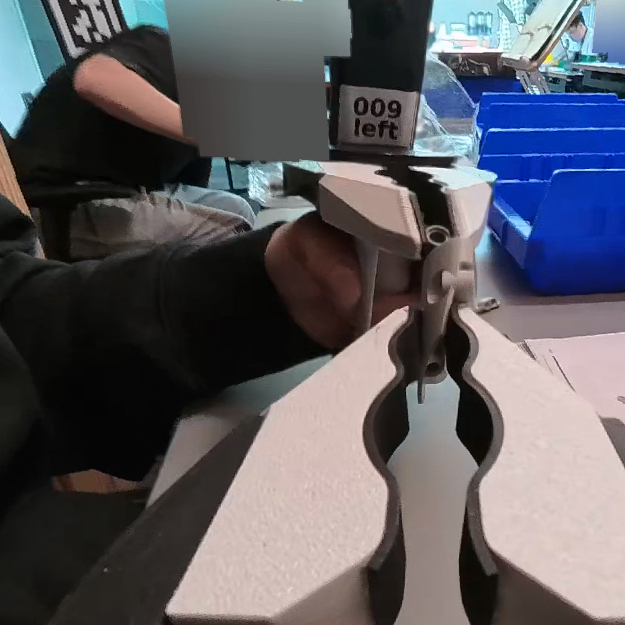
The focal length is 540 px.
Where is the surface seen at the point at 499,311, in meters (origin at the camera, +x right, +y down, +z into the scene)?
(0.149, -0.001, 0.404)

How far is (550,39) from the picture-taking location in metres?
1.117

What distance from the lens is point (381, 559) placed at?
0.068 m

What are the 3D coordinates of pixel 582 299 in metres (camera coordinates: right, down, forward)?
(0.223, -0.011, 0.409)

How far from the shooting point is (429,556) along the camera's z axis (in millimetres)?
206

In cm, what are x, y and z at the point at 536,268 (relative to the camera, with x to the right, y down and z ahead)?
(18.1, -3.5, 40.7)

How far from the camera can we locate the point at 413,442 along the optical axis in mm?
274

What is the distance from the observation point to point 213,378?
0.319m

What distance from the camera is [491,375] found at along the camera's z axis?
99mm

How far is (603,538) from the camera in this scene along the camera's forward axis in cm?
6.3

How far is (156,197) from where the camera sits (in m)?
1.166

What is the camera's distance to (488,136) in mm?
554
